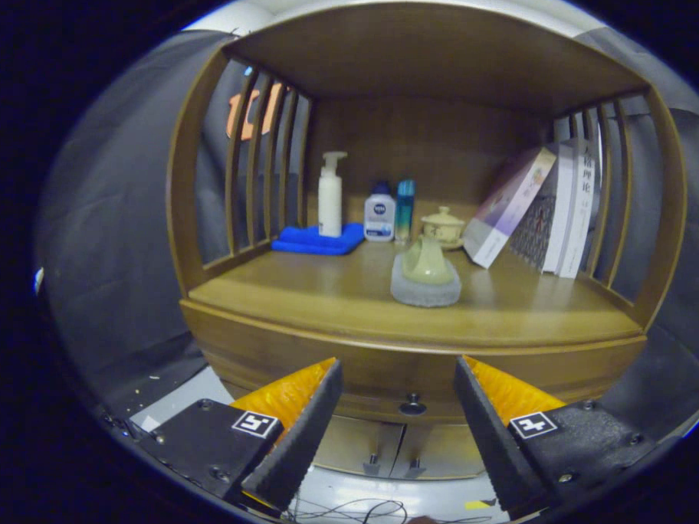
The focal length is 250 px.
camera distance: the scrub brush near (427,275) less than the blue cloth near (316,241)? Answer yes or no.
Yes
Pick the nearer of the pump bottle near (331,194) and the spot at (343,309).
spot at (343,309)
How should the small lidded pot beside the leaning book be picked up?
Grip it gently around the body and keep it upright so the lid doesn't fall off.
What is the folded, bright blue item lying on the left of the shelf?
A folded blue cloth
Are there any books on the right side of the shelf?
Yes, a few books stand at the right side of the shelf.
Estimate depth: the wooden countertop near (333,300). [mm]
238
